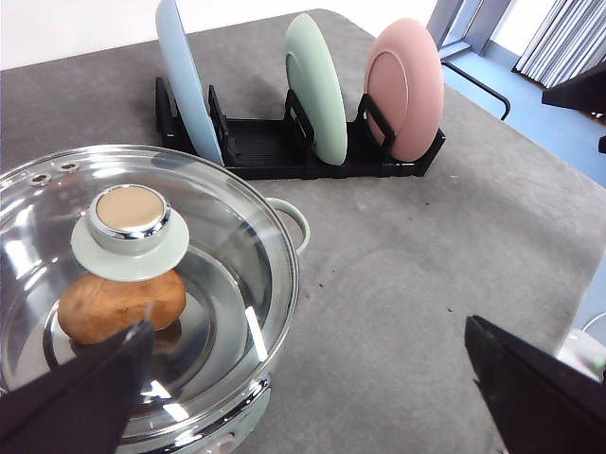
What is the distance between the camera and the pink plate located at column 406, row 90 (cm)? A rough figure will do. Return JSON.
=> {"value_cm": 57}
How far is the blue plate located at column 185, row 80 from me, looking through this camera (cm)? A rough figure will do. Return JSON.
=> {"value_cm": 43}
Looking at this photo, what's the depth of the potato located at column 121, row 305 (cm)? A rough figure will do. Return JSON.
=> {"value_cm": 33}
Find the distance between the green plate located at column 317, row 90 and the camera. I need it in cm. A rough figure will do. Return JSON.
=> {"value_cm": 51}
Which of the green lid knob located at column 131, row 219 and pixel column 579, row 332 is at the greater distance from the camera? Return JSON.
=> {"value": "pixel column 579, row 332"}
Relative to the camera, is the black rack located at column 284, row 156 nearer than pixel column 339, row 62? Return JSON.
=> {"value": true}
